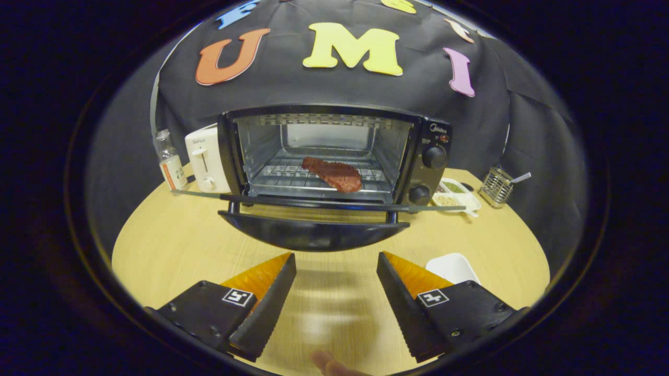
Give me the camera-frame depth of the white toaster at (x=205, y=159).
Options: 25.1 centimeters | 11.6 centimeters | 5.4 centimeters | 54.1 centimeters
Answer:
25.1 centimeters
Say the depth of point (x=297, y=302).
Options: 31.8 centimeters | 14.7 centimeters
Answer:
14.7 centimeters
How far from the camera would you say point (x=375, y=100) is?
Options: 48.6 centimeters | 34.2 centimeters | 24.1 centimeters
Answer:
48.6 centimeters
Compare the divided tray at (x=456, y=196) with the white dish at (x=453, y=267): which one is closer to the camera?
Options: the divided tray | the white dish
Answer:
the white dish
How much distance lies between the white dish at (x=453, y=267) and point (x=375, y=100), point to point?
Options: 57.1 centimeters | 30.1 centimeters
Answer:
57.1 centimeters
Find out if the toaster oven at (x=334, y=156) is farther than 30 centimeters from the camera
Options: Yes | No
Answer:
Yes
